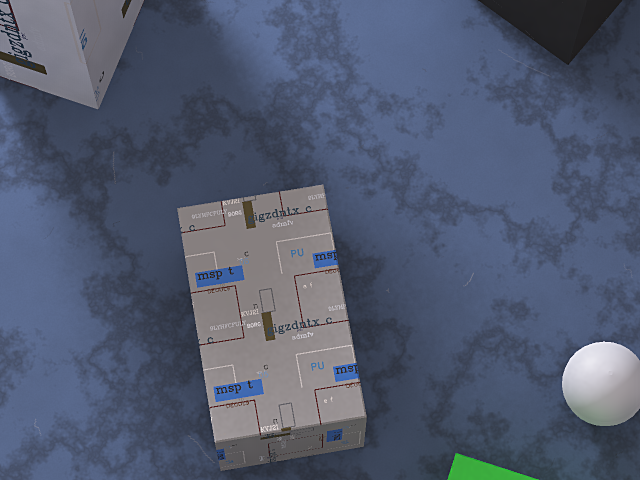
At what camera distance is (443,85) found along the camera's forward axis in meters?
1.096

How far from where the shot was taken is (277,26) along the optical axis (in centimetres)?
110.7

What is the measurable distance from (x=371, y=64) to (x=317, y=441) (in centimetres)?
22.2

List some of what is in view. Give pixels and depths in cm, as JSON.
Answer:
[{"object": "box", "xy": [272, 327], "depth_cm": 98.4}]

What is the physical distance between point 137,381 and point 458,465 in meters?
0.174

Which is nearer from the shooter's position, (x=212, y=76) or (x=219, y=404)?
(x=219, y=404)

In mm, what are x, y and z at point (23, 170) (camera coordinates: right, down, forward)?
(-159, -37, 1079)

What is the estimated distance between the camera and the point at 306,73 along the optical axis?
1098mm

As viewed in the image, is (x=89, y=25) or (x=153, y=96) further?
(x=153, y=96)

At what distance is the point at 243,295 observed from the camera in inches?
38.95

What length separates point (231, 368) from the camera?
977 mm

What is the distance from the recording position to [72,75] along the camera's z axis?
1.055 m

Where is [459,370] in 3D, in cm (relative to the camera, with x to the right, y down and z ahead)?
(7.2, 6.8, 104.4)

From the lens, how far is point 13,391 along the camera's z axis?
3.411ft

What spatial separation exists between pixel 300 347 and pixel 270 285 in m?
0.035

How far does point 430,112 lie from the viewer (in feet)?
3.578

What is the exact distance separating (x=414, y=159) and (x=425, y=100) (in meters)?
0.035
